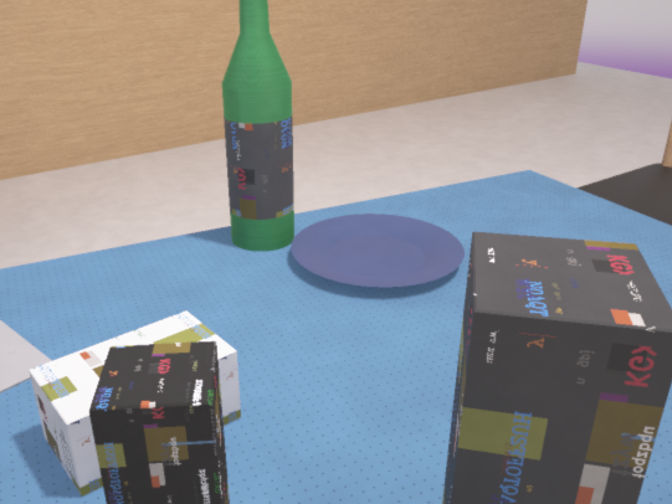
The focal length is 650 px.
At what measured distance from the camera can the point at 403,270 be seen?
69.9 cm

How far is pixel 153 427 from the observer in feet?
0.76

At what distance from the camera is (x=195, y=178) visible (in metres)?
2.84

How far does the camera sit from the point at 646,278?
25.0 centimetres

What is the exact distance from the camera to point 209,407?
0.23 metres

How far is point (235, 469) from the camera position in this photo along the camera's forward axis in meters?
0.44

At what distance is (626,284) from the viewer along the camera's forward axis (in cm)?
24.6

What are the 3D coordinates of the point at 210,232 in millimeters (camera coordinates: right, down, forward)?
(-156, -24, 791)

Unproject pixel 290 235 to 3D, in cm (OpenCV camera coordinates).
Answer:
(-5.5, -2.0, 75.8)

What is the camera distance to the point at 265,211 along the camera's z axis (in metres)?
0.72

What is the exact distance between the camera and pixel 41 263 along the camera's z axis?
0.71 meters

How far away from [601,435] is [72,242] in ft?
7.31

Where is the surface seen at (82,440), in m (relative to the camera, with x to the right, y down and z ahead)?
(-0.159, 0.118, 0.394)
